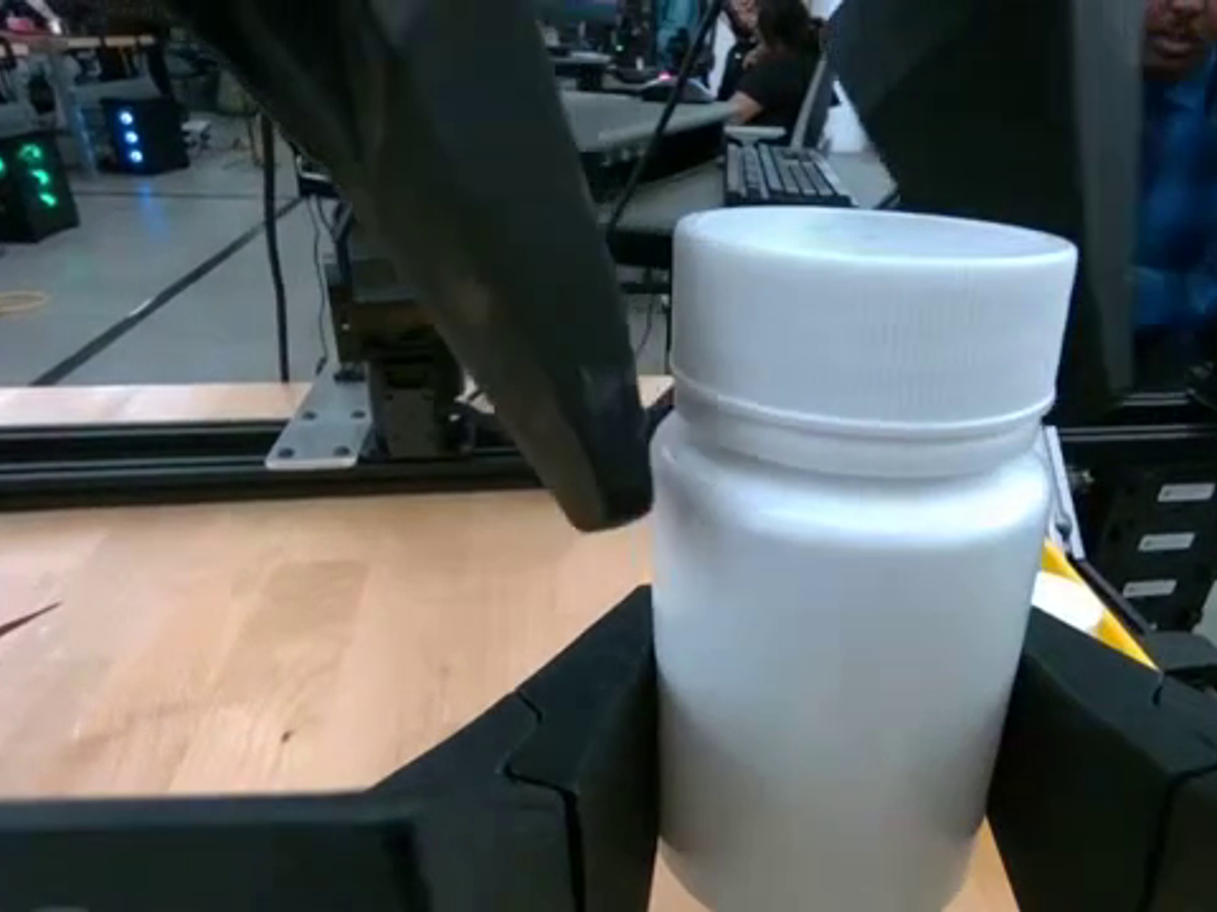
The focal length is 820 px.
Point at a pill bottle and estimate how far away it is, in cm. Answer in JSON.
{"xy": [850, 558], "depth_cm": 6.6}
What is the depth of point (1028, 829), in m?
0.08
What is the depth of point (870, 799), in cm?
7.5
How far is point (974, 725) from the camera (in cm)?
7.6
